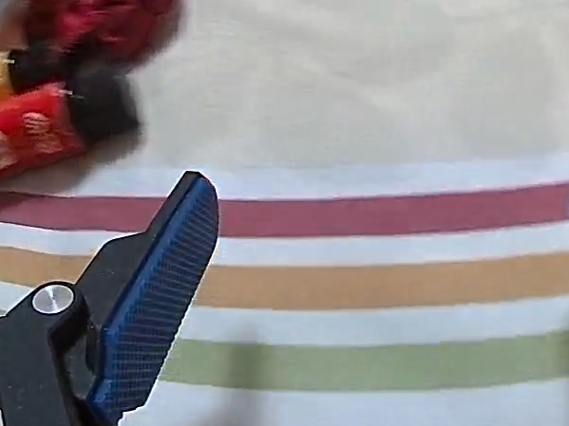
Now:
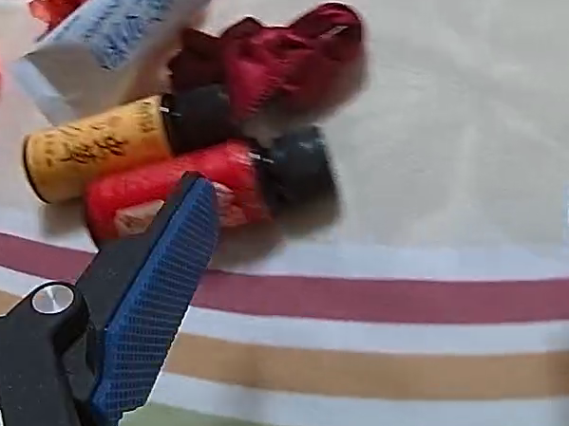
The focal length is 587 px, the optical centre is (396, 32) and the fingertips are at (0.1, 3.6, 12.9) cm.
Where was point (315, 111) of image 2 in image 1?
[133, 59]
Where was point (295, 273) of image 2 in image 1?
[101, 194]
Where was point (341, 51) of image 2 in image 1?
[157, 6]
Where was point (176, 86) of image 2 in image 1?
[25, 44]
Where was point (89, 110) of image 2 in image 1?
out of view
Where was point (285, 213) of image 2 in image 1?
[98, 143]
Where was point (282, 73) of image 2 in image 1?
[102, 26]
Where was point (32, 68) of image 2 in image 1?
out of view
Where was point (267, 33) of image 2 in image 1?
out of view
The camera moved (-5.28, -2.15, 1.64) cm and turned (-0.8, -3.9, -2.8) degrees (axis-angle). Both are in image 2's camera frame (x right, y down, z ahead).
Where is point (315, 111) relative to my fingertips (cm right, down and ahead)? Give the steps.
Same point in image 1: (133, 59)
Lens distortion: too large to triangulate
Estimated depth ≈ 18.1 cm
Right of the camera = (x - centre x) · depth / focal length = (315 - 396) · 18.1 / 587 = -2.5 cm
Down from the camera = (y - centre y) · depth / focal length = (111 - 32) · 18.1 / 587 = 2.4 cm
From the fingertips = (right, down, depth) - fingertips = (-2.5, 2.4, 18.1) - (0.1, 3.6, 12.9) = (-2.6, -1.2, 5.2) cm
Would closing now pinch that exact spot? no
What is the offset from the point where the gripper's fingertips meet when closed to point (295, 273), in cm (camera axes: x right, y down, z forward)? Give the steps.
Same point in image 1: (101, 194)
Lens distortion: too large to triangulate
Estimated depth ≈ 14.4 cm
Right of the camera ≈ -2.7 cm
Down from the camera ≈ 6.4 cm
From the fingertips = (right, down, depth) - fingertips = (-2.7, 6.4, 14.4) - (0.1, 3.6, 12.9) = (-2.8, 2.8, 1.5) cm
Would closing now pinch that exact spot? no
